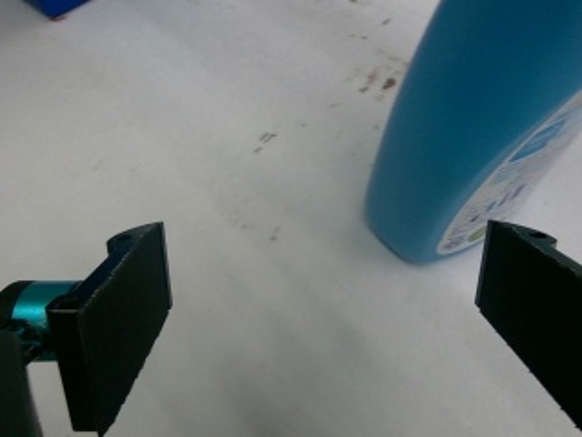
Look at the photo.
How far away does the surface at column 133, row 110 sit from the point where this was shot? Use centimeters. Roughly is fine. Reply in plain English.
From where the picture was taken, the surface at column 133, row 110 is about 23 centimeters away.
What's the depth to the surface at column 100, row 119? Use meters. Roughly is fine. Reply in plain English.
Seen from the camera, the surface at column 100, row 119 lies at a depth of 0.23 meters.
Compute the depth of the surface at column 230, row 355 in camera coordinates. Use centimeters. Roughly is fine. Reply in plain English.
From the viewpoint of this photo, the surface at column 230, row 355 is 16 centimeters away.
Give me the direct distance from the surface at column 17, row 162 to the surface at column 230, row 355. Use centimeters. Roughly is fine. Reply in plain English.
As the crow flies, the surface at column 17, row 162 to the surface at column 230, row 355 is 16 centimeters.
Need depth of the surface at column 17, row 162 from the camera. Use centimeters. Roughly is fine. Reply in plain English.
The surface at column 17, row 162 appears at a camera distance of 21 centimeters.
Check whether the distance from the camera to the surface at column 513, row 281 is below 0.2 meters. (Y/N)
Y
